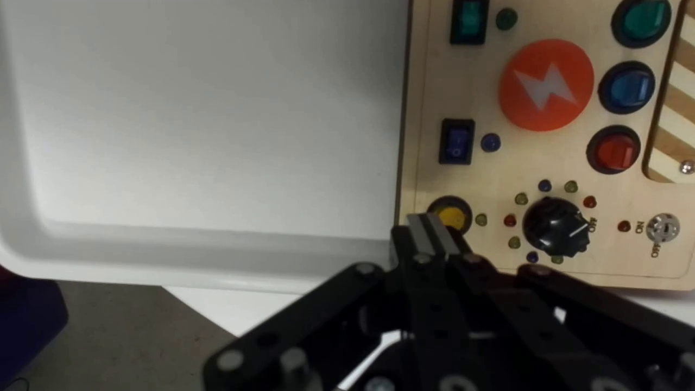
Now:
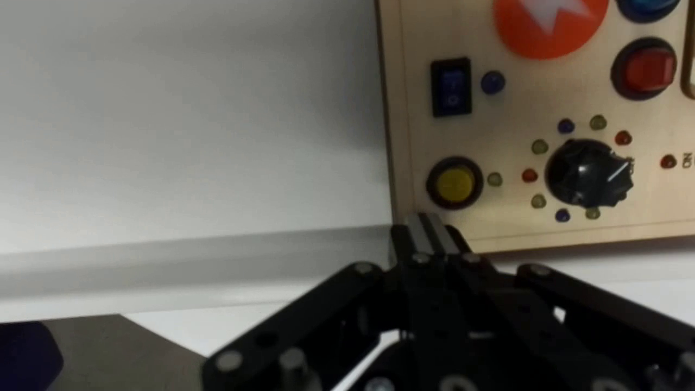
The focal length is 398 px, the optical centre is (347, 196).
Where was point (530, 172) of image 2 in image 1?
[511, 218]
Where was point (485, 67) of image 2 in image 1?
[486, 130]
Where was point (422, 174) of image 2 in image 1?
[423, 206]
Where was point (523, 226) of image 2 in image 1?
[500, 260]
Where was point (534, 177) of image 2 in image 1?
[513, 222]
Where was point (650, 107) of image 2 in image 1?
[614, 181]
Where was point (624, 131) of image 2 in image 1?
[591, 197]
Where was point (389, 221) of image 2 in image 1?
[391, 239]
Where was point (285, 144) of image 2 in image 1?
[315, 163]
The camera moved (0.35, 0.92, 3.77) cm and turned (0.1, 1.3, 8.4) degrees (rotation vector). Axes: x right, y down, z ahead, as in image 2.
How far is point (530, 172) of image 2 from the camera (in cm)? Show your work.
Match in image 1: (511, 218)
Lens distortion: small
Corrected for the turn = (511, 218) rotated by (-0.1, -1.3, -8.4) degrees = (502, 195)
Disparity in x = 502 − 530 = -28 px
Pixels from centre = 502 − 347 = 155 px
Depth = (focal length × move right − pixels from centre × move ahead) ÷ disparity = (398 × 0.35 − 155 × 3.77) ÷ (-28) = (139.3 − 584.35) ÷ (-28) = -445.05 ÷ (-28) = 15.9 cm
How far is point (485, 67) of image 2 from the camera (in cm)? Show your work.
Match in image 1: (486, 130)
Lens distortion: small
Corrected for the turn = (486, 130) rotated by (-0.1, -1.3, -8.4) degrees = (465, 112)
Disparity in y = 112 − 67 = 45 px
Pixels from centre = 112 − 196 = -84 px
Depth = (focal length × move down − pixels from centre × move ahead) ÷ disparity = (398 × 0.92 − (-84) × 3.77) ÷ 45 = (366.16 − (-316.68)) ÷ 45 = 682.84 ÷ 45 = 15.2 cm
